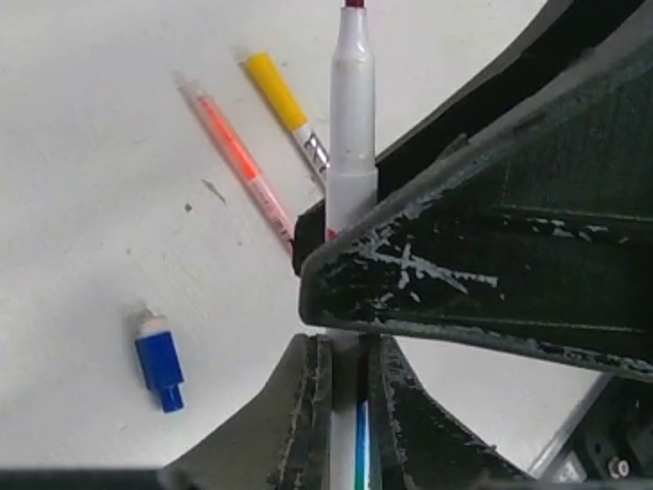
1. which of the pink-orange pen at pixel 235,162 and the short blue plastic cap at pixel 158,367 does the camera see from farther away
pink-orange pen
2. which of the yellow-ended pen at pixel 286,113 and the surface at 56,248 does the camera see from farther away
yellow-ended pen at pixel 286,113
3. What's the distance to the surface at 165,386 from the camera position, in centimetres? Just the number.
29.1
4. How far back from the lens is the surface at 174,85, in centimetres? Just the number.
33.6
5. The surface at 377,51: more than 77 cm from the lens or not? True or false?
false
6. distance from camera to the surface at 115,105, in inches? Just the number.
12.5
